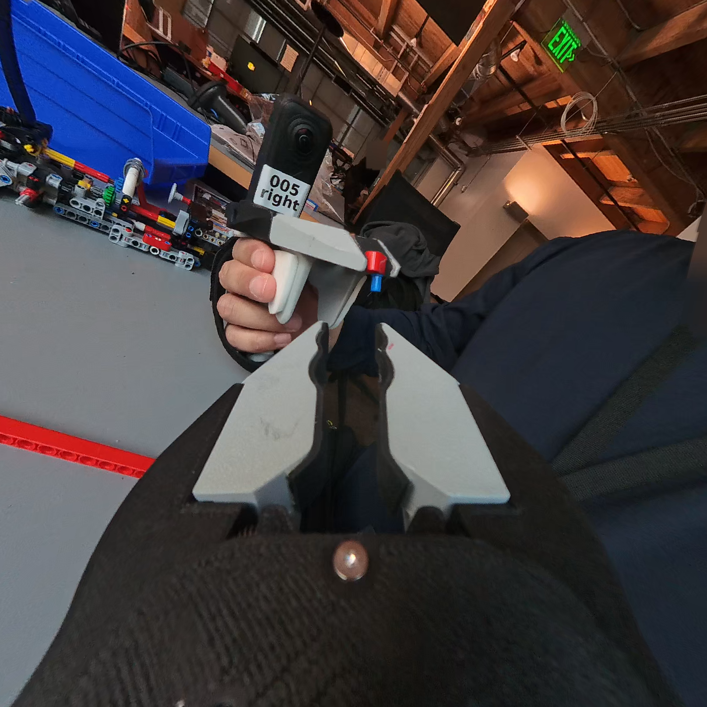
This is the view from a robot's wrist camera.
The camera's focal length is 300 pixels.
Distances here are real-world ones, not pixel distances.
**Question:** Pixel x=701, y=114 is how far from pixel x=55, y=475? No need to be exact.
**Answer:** Around 14 feet

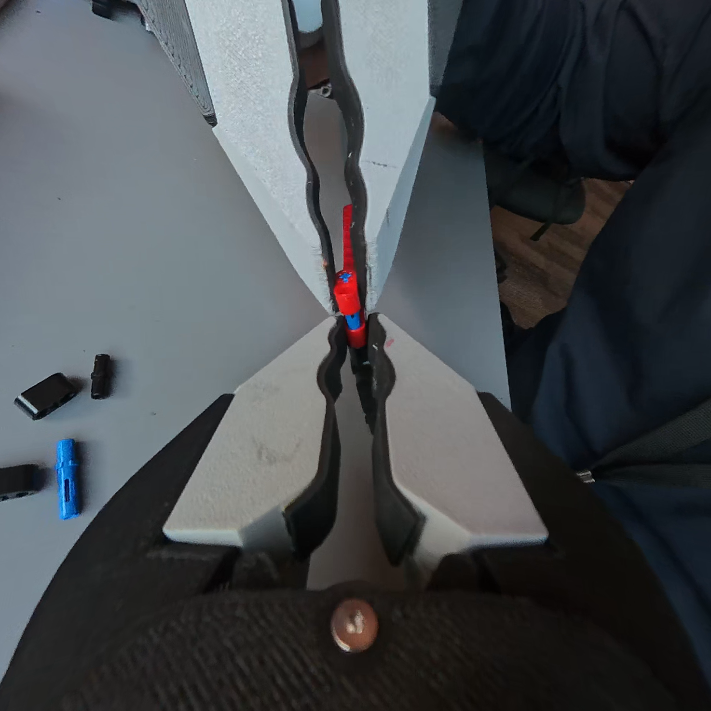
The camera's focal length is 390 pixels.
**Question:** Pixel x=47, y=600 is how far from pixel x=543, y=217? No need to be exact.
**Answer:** Around 4 feet

